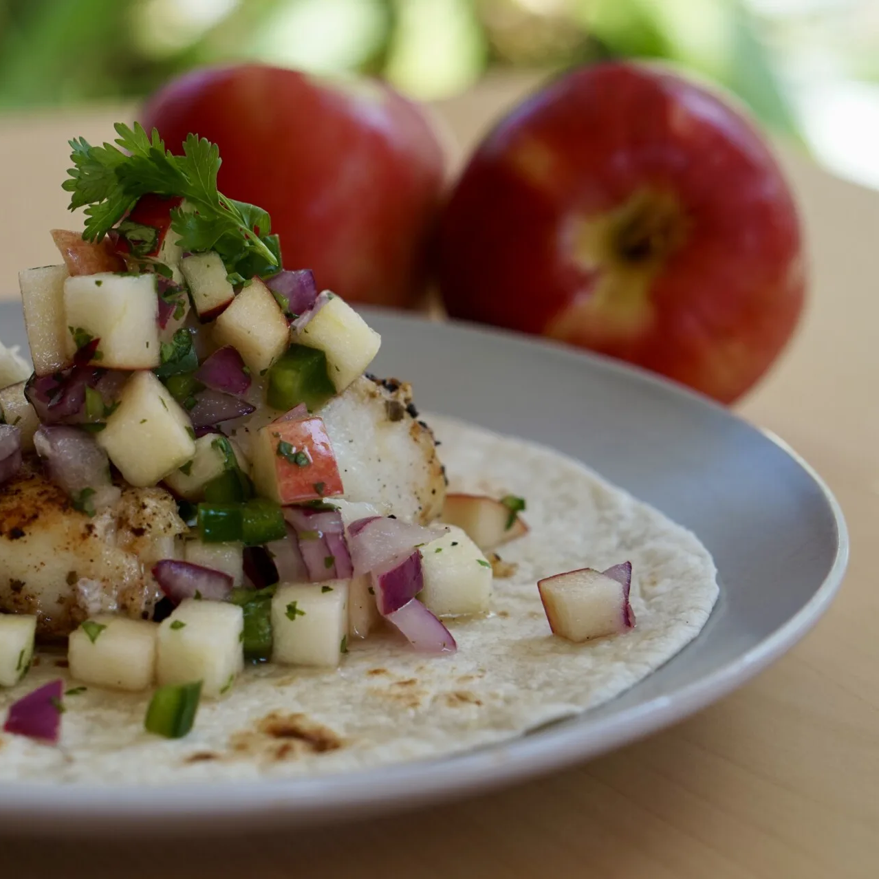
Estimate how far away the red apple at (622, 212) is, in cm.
58.9
